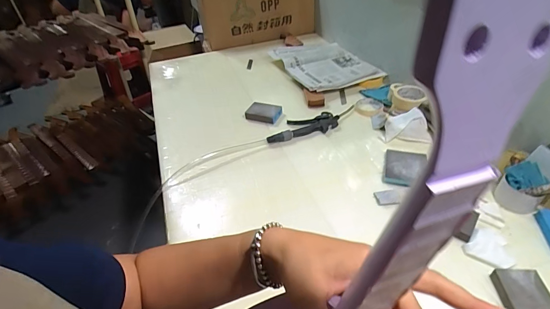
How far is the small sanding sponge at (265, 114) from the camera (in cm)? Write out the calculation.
Endpoints: (246, 110), (281, 116)
True size ≈ 11.4 cm
Apparent size = sqrt((281 - 246)^2 + (116 - 110)^2) = 36 px
Focal length ≈ 330 px
Depth = focal length * true size / apparent size = 330 * 11.4 / 36 = 104.5 cm
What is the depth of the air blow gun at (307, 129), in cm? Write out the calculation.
Endpoints: (266, 141), (338, 121)
True size ≈ 22.1 cm
Apparent size = sqrt((338 - 266)^2 + (141 - 121)^2) = 75 px
Depth = focal length * true size / apparent size = 330 * 22.1 / 75 = 97.2 cm
